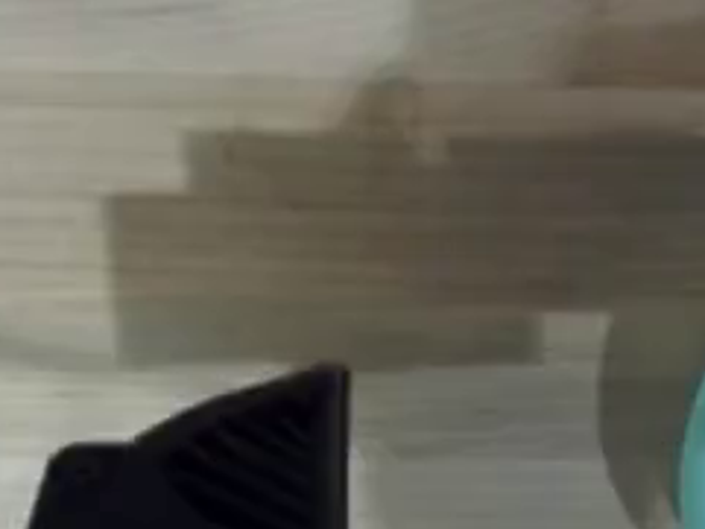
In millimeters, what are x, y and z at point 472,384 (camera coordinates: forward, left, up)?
(242, -27, -27)

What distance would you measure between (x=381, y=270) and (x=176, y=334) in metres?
0.047

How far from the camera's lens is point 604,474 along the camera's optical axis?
25.5cm

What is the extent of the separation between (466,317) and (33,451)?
10.4 cm

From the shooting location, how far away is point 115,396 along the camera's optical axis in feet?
0.781

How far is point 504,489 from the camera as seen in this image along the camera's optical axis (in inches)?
10.05

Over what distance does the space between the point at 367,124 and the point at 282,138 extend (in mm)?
17

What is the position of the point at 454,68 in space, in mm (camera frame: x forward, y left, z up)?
(210, -20, 38)

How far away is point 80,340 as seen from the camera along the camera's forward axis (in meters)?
0.232

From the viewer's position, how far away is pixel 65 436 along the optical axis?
0.793 ft

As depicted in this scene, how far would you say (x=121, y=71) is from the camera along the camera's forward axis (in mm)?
207

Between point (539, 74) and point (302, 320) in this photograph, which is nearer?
point (539, 74)

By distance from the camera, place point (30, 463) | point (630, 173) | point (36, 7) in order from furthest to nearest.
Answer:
point (30, 463), point (630, 173), point (36, 7)

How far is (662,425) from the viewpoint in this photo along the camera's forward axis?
250 mm

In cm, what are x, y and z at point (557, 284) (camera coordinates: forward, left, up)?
(23.2, -4.4, -0.5)

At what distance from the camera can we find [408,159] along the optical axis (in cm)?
21.8

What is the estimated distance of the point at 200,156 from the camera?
0.215 m

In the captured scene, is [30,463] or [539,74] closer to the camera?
[539,74]

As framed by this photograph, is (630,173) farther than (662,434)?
No

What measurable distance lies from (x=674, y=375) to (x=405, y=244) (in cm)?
7.2

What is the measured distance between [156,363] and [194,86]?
0.064 metres

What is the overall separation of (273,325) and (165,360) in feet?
0.084

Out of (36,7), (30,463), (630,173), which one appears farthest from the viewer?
(30,463)
